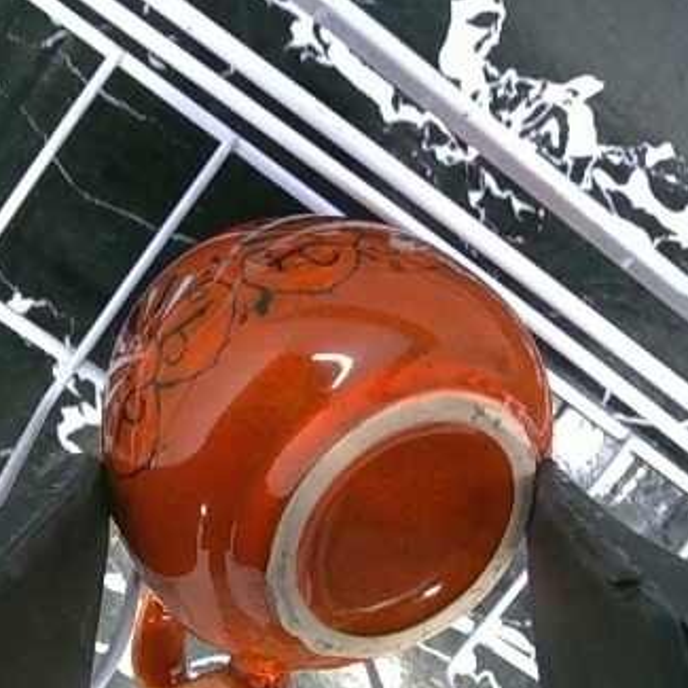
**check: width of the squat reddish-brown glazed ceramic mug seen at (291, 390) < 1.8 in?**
no

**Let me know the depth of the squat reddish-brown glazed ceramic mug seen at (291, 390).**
0.120 m

